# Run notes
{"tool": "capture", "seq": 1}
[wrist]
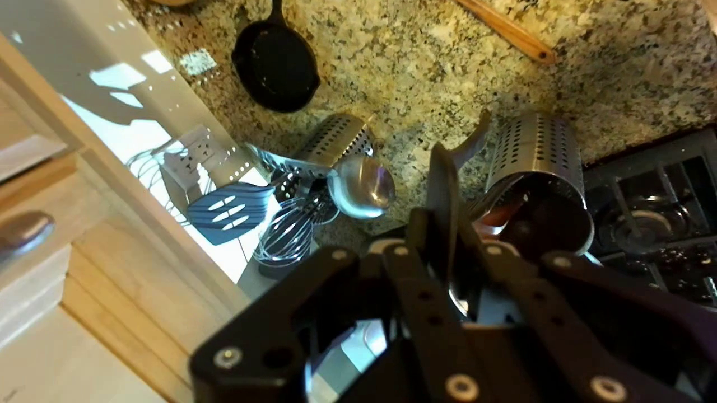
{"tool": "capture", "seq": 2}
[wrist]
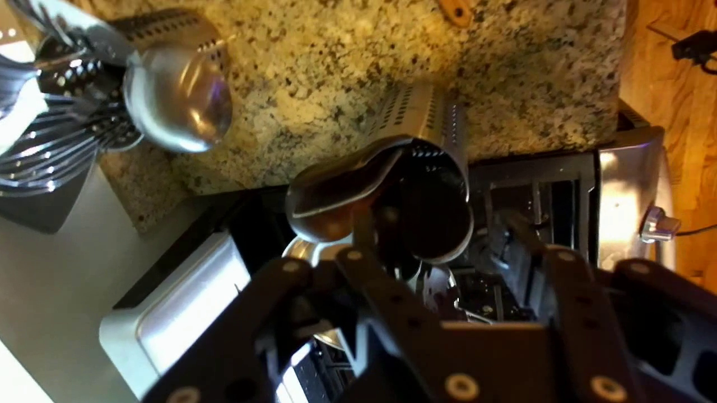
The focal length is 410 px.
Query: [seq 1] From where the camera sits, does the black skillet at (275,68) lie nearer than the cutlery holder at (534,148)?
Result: no
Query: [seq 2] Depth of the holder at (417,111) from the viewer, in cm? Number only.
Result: 42
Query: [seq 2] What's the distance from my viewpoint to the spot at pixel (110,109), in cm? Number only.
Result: 44
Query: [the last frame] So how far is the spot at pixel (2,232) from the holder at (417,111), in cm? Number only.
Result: 44
